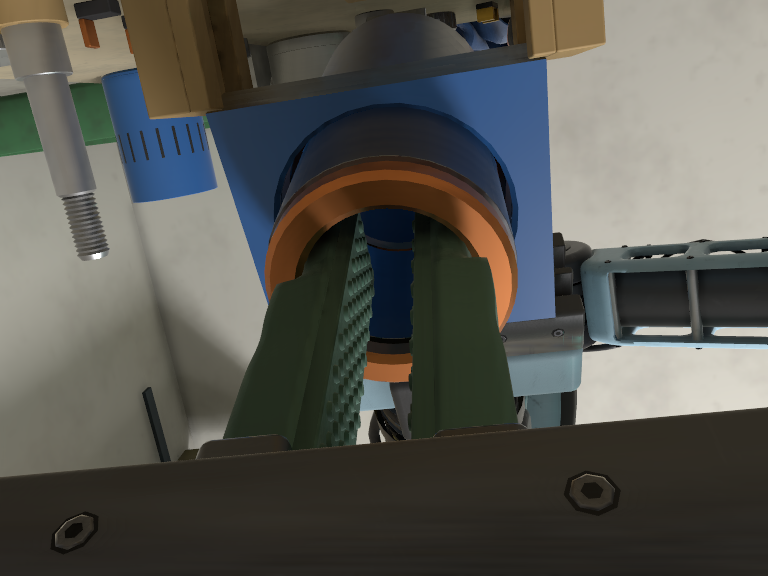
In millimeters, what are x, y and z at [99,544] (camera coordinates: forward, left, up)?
(63, 28, -25)

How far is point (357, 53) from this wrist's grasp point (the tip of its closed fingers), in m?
0.069

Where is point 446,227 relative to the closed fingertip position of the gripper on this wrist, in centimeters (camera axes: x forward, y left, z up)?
(-2.2, -1.0, 0.1)

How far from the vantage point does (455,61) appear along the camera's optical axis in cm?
14.7

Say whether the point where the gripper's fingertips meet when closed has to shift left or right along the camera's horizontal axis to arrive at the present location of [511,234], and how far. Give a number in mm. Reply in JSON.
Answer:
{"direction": "right", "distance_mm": 24}

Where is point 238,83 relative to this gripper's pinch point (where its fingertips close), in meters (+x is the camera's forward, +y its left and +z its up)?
(0.007, 0.038, 0.039)

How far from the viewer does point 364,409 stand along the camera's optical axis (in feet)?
0.880

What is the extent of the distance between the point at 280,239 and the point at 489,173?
0.049 metres

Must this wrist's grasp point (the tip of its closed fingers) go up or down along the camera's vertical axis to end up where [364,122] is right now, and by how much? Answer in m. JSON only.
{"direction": "up", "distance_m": 0.025}

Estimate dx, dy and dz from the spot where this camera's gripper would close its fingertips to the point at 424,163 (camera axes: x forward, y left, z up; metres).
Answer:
(-0.027, -0.006, 0.013)

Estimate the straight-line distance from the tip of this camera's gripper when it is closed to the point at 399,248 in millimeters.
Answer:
32

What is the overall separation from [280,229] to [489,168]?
5.0 centimetres

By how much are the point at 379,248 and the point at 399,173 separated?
0.065 metres

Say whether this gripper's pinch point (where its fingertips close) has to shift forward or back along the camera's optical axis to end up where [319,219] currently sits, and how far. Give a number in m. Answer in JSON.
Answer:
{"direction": "back", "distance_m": 0.027}

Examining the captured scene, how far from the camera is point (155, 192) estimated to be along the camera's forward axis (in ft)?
1.469

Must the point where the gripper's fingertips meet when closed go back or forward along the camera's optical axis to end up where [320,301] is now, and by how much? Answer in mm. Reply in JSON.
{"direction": "back", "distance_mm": 37}

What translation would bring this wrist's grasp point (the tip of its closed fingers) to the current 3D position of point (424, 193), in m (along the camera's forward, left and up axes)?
(-0.031, -0.005, 0.006)

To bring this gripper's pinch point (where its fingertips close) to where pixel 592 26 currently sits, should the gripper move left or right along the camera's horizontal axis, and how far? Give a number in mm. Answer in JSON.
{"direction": "right", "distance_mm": 38}

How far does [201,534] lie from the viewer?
0.202 feet

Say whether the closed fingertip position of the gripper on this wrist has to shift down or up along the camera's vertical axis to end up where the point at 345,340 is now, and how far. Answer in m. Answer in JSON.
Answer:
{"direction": "down", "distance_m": 0.020}
